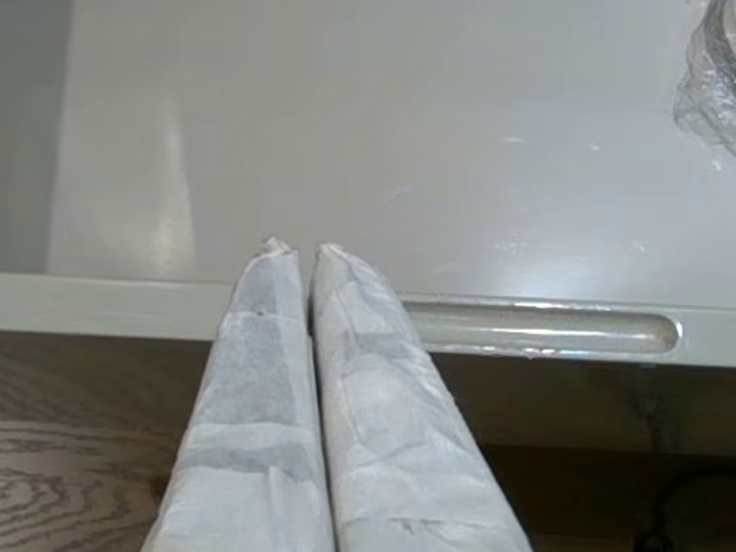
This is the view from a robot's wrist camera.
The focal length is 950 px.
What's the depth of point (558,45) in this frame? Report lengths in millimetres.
570 mm

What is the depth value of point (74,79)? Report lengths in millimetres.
526 mm

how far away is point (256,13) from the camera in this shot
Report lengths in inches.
21.7 in

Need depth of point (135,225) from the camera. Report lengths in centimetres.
50.6 cm

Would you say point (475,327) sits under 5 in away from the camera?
nope

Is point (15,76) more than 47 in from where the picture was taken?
nope

